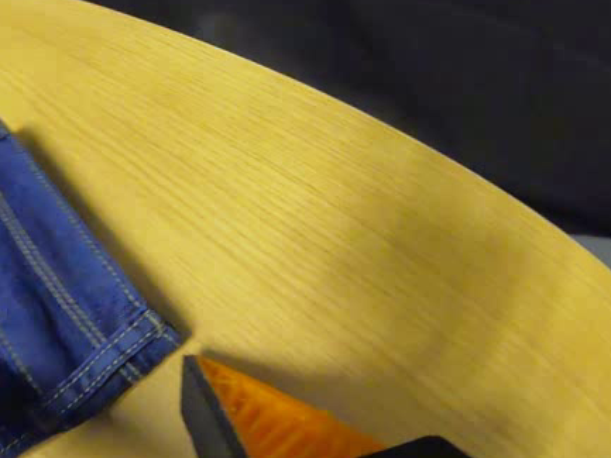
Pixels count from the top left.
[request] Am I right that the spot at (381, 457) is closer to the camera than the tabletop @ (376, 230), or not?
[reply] Yes.
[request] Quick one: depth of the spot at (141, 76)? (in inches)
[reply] 8.4 inches, roughly.
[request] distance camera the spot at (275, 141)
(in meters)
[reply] Depth: 0.190 meters.
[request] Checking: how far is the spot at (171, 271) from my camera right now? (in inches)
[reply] It's 6.5 inches away.
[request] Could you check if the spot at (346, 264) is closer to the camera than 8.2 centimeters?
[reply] No.
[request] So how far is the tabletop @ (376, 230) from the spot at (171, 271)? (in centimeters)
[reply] Approximately 8.0 centimeters.
